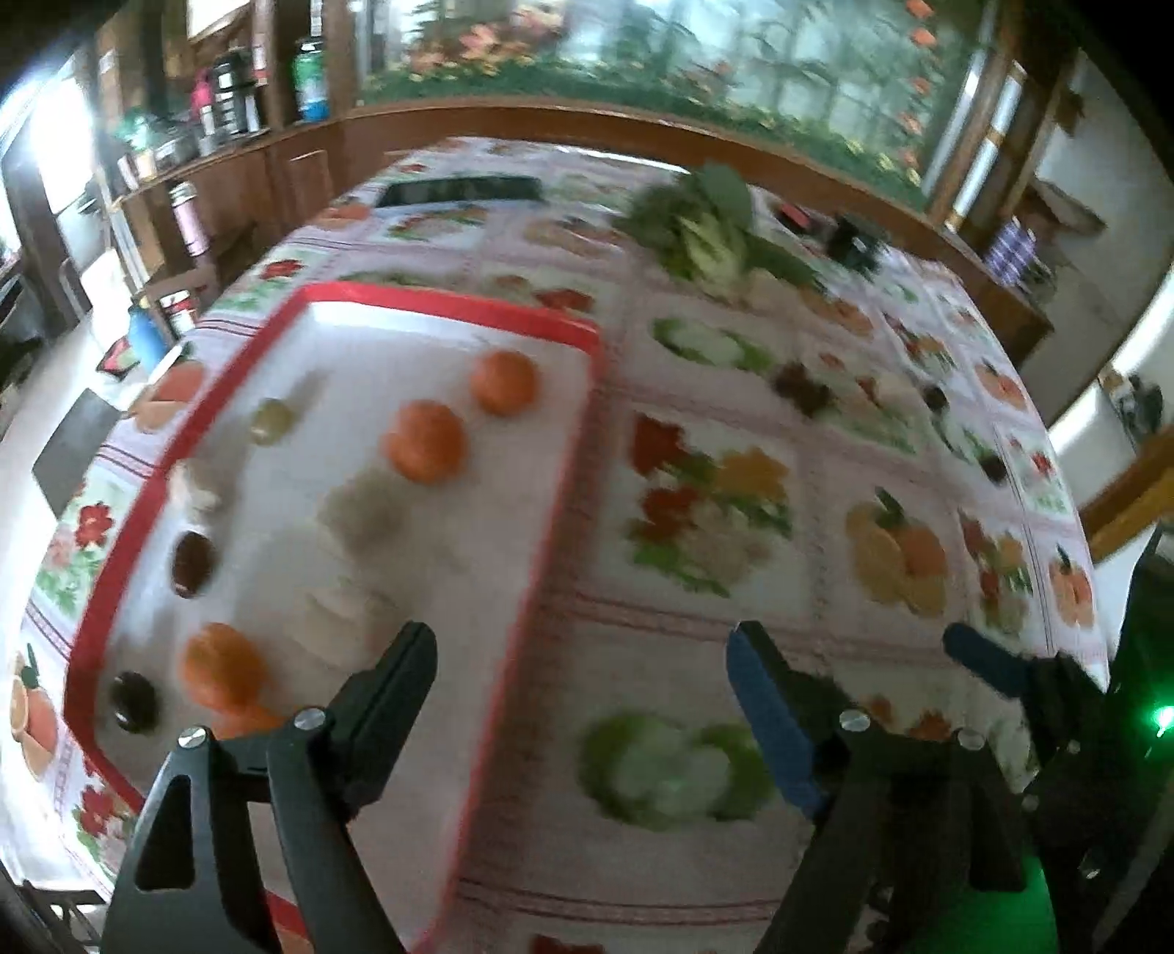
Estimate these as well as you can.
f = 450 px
**Question:** Turning the camera which way, right or left, would succeed in moving the red-rimmed tray at (336, 326) toward the centre of the frame?
(A) right
(B) left
**Answer:** B

**Question:** On which side should I place a label so it sits over the red-rimmed tray at (336, 326), right or left?
(A) left
(B) right
**Answer:** A

